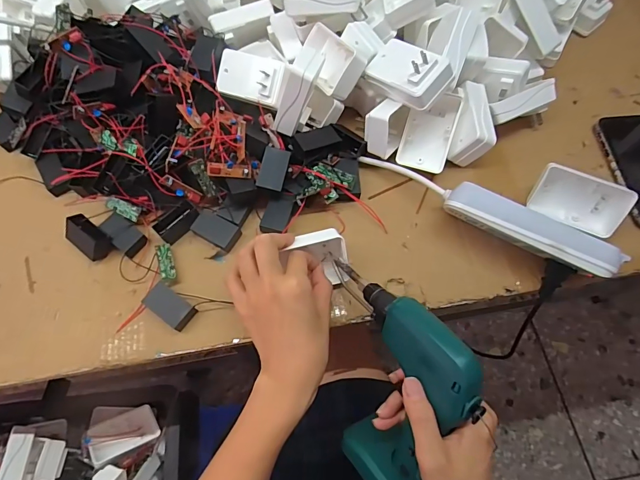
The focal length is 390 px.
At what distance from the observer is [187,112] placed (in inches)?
17.25

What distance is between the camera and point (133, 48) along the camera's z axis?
464 millimetres

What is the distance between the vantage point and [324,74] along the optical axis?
1.563 feet

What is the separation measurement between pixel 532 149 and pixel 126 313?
1.686 feet

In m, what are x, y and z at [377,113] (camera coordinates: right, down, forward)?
(0.063, -0.138, 0.429)

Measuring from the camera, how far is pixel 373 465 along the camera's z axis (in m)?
0.36

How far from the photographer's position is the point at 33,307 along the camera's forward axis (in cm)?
41.4

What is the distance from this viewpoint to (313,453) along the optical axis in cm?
46.7

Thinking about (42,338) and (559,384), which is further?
(559,384)

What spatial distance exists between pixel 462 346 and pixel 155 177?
0.34 metres

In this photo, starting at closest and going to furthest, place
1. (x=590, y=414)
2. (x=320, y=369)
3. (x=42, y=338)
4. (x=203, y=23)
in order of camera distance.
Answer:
(x=320, y=369) < (x=42, y=338) < (x=203, y=23) < (x=590, y=414)

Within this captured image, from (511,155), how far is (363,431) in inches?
14.53

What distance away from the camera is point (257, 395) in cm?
34.2

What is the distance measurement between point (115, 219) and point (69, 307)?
0.346 ft

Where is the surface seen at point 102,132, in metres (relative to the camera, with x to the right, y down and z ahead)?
(-0.252, -0.124, 0.453)

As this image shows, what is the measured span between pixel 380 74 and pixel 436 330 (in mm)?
286

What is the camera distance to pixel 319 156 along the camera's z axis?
44.8 cm

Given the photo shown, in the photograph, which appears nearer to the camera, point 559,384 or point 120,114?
point 120,114

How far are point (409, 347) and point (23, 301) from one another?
40.3 cm

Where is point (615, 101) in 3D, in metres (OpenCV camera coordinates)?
(0.385, -0.180, 0.510)

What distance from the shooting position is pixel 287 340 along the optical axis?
327 mm

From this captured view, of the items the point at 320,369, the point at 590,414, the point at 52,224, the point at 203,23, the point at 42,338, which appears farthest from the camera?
the point at 590,414

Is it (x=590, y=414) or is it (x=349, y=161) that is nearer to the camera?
(x=349, y=161)
